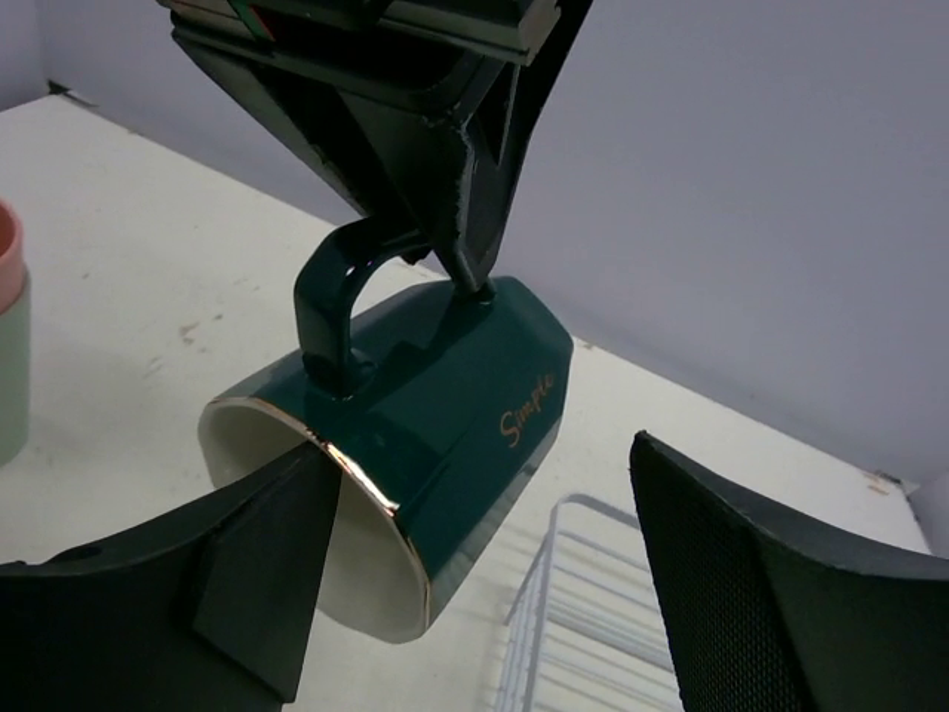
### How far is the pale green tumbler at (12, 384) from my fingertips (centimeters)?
31.1

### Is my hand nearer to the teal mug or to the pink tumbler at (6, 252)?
teal mug

